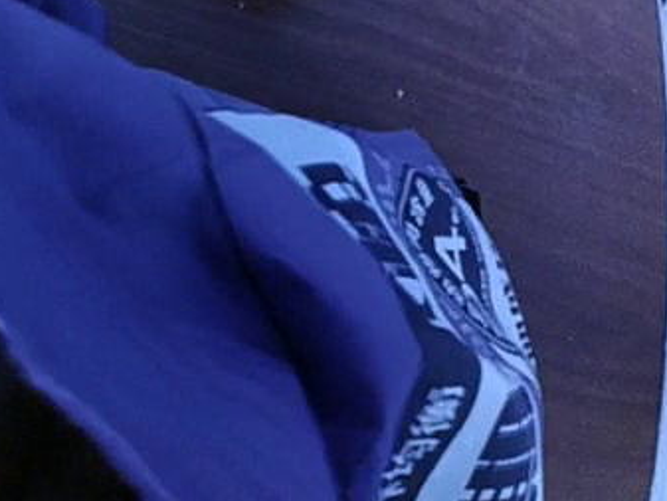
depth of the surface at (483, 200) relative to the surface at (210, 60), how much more 0.059 m
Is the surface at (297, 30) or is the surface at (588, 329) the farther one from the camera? The surface at (588, 329)
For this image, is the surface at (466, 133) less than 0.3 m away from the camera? No
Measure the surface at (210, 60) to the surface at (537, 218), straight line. 0.226 m
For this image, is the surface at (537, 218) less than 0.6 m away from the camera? Yes
